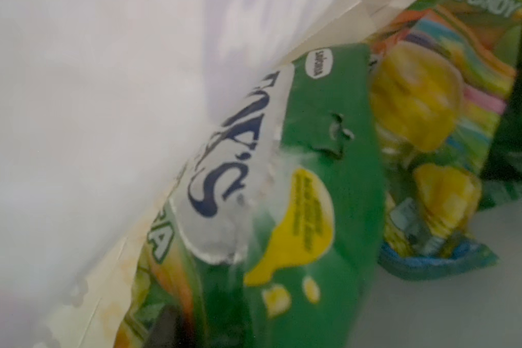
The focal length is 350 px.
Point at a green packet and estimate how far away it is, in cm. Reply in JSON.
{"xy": [258, 251], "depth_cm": 7.9}
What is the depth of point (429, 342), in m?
0.124
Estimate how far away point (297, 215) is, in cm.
8.1
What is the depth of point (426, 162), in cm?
13.0
